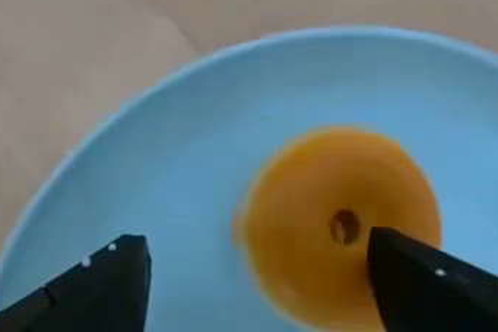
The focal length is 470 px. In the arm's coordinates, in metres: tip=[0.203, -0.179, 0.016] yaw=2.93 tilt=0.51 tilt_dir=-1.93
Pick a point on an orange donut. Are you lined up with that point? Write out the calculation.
Orange donut: at (339, 228)
Going straight down, the gripper lands at: (258, 249)
Offset right in the image ≈ 0.020 m
Offset up in the image ≈ 0.004 m
Image right, in the arm's axes = (cos(yaw), sin(yaw)) = (cos(2.93), sin(2.93)) = (-0.978, 0.210)
Image up, in the arm's axes = (-sin(yaw), cos(yaw)) = (-0.210, -0.978)
Move = offset right * image right + offset up * image up = 0.020 * (-0.978, 0.210) + 0.004 * (-0.210, -0.978) = (-0.020, 0.000) m
Target = tip + move = (0.203, -0.179) + (-0.020, 0.000) = (0.183, -0.179) m
Length of the move = sqrt((-0.020)^2 + 0.000^2) = 0.02000 m
Lined up (within 0.02 m)? 0.02000 >= 0.02, so no
